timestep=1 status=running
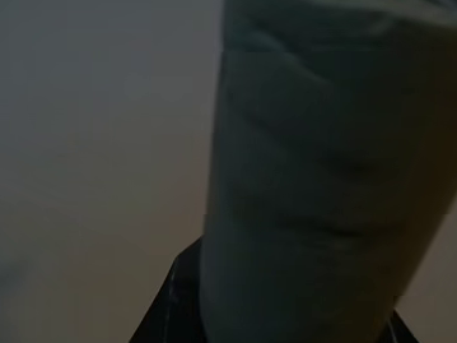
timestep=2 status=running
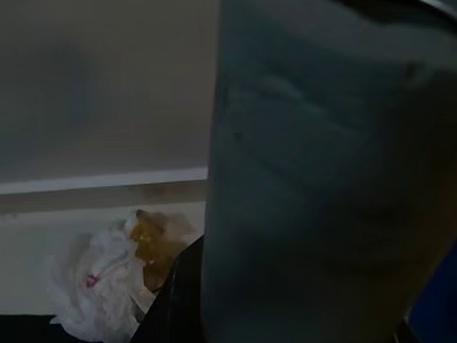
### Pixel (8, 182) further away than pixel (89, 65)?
Yes

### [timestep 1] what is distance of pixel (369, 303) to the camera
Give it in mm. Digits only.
60

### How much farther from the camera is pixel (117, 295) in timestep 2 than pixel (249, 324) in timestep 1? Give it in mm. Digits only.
521

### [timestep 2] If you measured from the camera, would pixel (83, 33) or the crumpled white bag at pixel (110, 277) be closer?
pixel (83, 33)

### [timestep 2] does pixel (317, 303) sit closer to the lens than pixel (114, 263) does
Yes

